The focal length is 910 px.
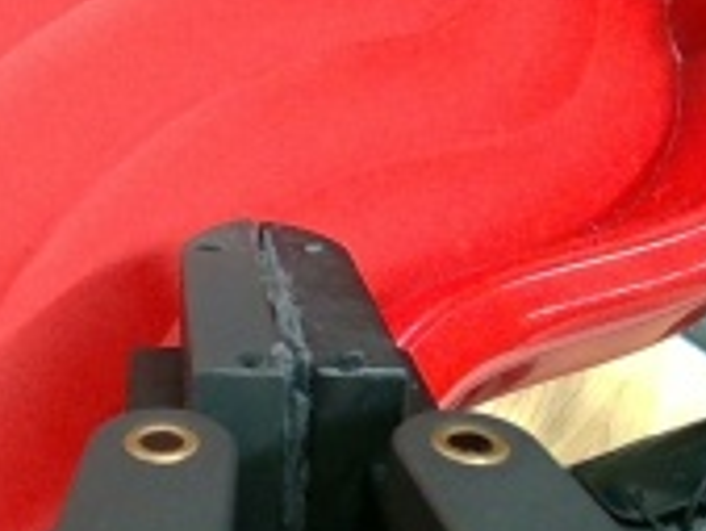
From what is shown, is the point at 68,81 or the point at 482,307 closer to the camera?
the point at 68,81

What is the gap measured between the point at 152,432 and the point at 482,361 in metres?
0.063

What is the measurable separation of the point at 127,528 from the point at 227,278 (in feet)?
0.119

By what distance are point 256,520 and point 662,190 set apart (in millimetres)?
117

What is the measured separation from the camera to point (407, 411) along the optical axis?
0.274 ft

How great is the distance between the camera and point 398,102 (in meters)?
0.143

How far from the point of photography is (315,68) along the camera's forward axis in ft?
0.439

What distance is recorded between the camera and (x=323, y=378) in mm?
78

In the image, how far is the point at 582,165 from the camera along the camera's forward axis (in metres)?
0.169

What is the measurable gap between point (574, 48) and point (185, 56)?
0.083 meters

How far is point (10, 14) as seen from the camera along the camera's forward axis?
10.3 cm

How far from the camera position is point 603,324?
141 mm

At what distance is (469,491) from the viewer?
0.227ft

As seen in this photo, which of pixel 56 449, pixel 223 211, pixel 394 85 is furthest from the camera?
pixel 394 85

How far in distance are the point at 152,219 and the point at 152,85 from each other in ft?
0.058

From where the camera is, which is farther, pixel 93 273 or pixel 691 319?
pixel 691 319

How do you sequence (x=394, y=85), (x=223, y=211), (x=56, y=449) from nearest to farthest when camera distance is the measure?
(x=56, y=449) → (x=223, y=211) → (x=394, y=85)

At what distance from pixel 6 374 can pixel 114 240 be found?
2.2cm

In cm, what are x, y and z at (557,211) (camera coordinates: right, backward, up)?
(3.3, -16.2, 0.9)

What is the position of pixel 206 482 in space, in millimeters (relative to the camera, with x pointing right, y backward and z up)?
(-11, -66, -16)

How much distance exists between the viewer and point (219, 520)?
2.44 inches

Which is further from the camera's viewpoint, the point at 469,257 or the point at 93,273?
the point at 469,257

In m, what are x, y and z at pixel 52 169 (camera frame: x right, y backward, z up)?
(-0.035, -0.103, 0.011)
